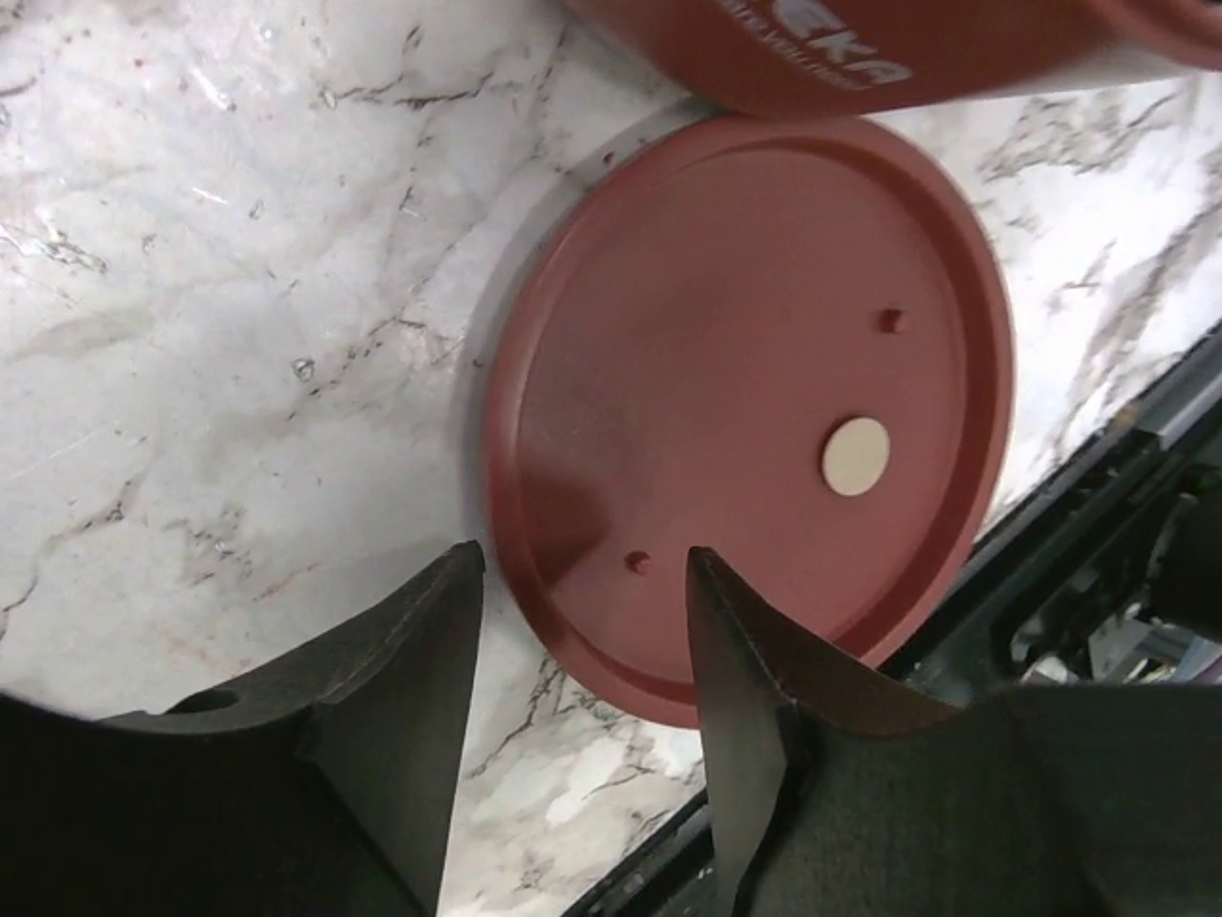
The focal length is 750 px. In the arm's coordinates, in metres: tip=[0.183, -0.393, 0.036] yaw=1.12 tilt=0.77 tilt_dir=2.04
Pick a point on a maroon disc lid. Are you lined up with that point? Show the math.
Maroon disc lid: pixel (753, 358)
Going straight down, the gripper lands at: (550, 537)
Gap right in the picture: about 0.052 m
Gap up in the picture: about 0.035 m
Picture right, in the arm's axes = (cos(yaw), sin(yaw)) = (cos(1.12), sin(1.12)) = (0.436, 0.900)
Picture up, in the arm's axes = (-sin(yaw), cos(yaw)) = (-0.900, 0.436)
Move = gap right * picture right + gap up * picture up = 0.052 * (0.436, 0.900) + 0.035 * (-0.900, 0.436) = (-0.009, 0.062) m
Target = tip + move = (0.183, -0.393) + (-0.009, 0.062) = (0.174, -0.331) m
Length of the move = sqrt((-0.009)^2 + 0.062^2) = 0.063 m
Lined up (within 0.02 m)? 0.063 >= 0.02, so no
